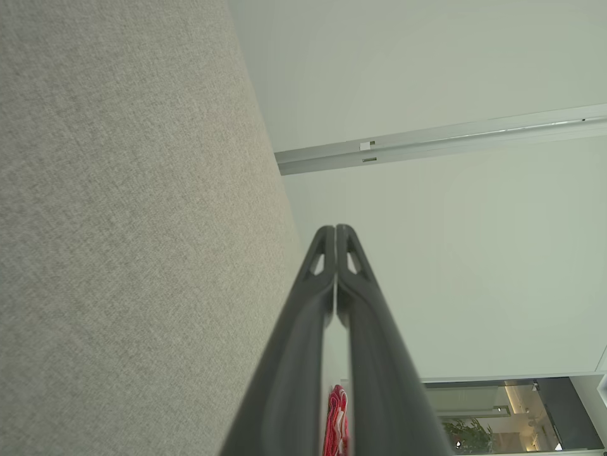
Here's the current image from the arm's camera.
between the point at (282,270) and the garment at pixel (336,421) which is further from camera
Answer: I'd go with the garment at pixel (336,421).
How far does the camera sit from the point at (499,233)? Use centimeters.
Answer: Depth: 81.5 cm.
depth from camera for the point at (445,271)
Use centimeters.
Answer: Somewhere near 91.9 cm.
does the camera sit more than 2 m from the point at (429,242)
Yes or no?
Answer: no
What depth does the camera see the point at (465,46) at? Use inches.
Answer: I'd say 22.8 in.
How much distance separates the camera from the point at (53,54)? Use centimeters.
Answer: The point at (53,54) sits about 14.4 cm away.
